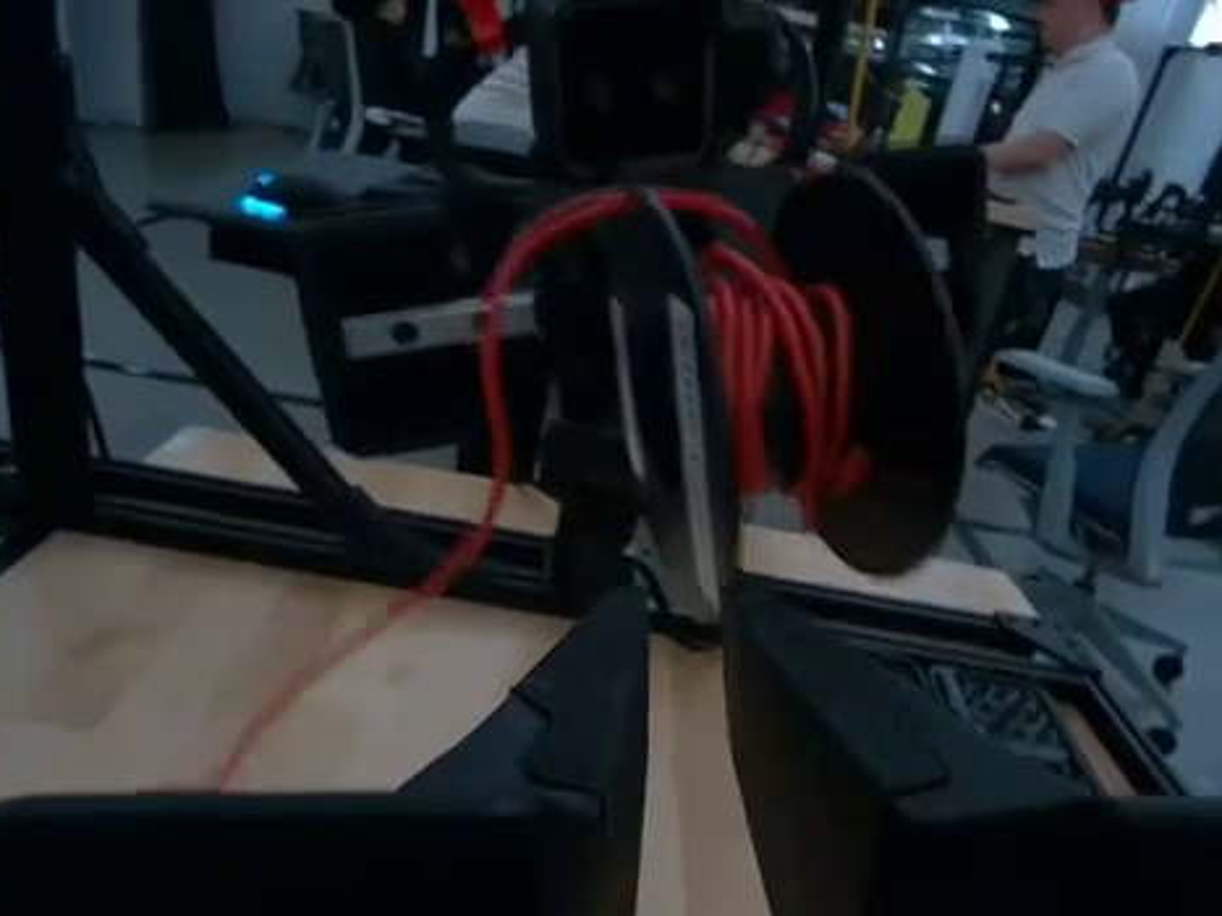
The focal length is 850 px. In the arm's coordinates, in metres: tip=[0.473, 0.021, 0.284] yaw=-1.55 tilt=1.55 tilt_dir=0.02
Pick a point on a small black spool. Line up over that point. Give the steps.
Small black spool: pixel (849, 239)
Going straight down, the gripper lands: below the image
Gap right in the image ~ 0.020 m
Gap up in the image ~ 0.047 m
Image right, in the arm's axes = (cos(yaw), sin(yaw)) = (cos(-1.55), sin(-1.55)) = (0.021, -1.000)
Image up, in the arm's axes = (-sin(yaw), cos(yaw)) = (1.000, 0.021)
Move = gap right * image right + gap up * image up = 0.020 * (0.021, -1.000) + 0.047 * (1.000, 0.021) = (0.047, -0.019) m
Target = tip + move = (0.473, 0.021) + (0.047, -0.019) = (0.520, 0.002) m
Distance to move = sqrt(0.047**2 + (-0.019)**2) = 0.051 m
Lined up already (within 0.02 m)? 0.051 >= 0.02, so no
